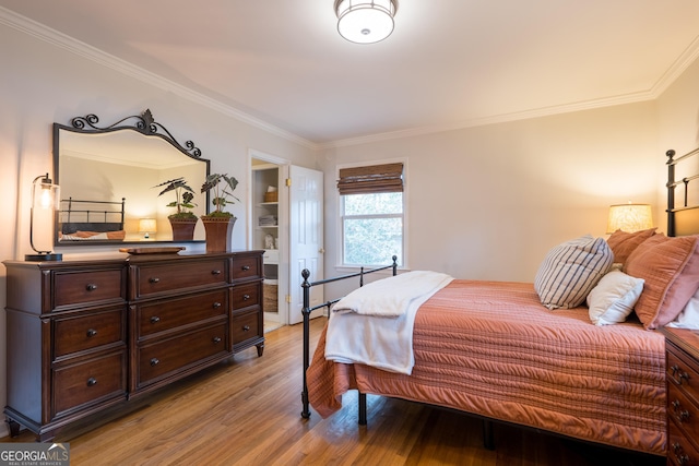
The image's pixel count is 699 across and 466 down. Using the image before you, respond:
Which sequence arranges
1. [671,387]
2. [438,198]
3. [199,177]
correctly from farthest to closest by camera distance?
1. [438,198]
2. [199,177]
3. [671,387]

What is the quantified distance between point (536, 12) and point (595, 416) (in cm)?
210

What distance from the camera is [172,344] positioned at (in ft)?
7.54

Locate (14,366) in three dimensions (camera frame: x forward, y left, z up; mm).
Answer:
(1870, 1850, -736)

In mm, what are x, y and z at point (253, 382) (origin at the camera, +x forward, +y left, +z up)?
(2564, 724, -1134)

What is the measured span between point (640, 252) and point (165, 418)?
290cm

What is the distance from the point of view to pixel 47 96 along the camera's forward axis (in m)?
2.10

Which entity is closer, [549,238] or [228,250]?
[228,250]

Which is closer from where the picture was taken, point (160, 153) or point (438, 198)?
point (160, 153)

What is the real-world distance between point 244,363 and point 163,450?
3.80 ft

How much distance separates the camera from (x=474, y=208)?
3834 millimetres

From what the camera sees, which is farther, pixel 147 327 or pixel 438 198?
pixel 438 198

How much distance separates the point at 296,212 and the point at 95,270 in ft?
8.00

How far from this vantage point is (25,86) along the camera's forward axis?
79.0 inches

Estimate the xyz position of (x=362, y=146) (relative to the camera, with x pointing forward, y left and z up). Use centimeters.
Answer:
(446, -17, 114)

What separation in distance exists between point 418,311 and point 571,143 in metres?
2.79

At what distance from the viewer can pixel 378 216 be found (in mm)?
4387

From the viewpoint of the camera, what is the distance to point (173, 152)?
281 cm

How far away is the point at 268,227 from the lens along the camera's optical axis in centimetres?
452

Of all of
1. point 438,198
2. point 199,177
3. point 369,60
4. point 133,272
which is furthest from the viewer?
point 438,198

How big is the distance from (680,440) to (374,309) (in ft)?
3.92

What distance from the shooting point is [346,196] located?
4.60m

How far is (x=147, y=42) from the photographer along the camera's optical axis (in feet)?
7.28
